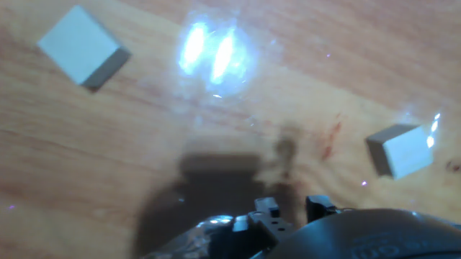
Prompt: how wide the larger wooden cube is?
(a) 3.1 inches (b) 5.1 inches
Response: (a) 3.1 inches

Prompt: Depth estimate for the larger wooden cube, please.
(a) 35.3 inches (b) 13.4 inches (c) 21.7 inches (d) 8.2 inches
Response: (b) 13.4 inches

